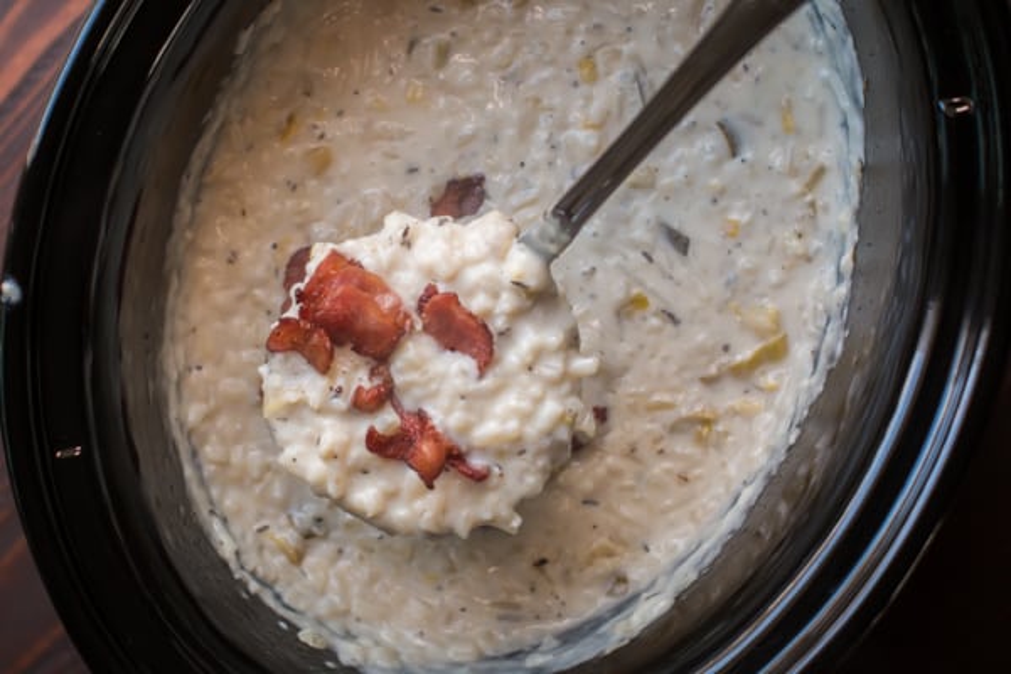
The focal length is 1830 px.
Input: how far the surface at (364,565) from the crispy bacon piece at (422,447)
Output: 7.7 cm.
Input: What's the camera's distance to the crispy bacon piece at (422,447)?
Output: 48.7 cm.
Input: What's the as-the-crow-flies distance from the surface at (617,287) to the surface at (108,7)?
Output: 16.7 cm.
